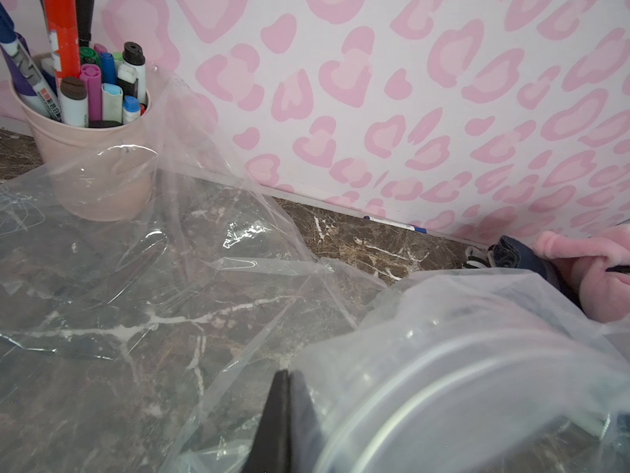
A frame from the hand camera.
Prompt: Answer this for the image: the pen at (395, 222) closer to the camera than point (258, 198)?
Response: Nope.

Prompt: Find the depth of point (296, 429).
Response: 6.8 cm.

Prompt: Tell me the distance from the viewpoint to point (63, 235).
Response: 24.1 cm.

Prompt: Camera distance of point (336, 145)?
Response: 39.2 cm.

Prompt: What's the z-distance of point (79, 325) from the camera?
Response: 21.4 cm.

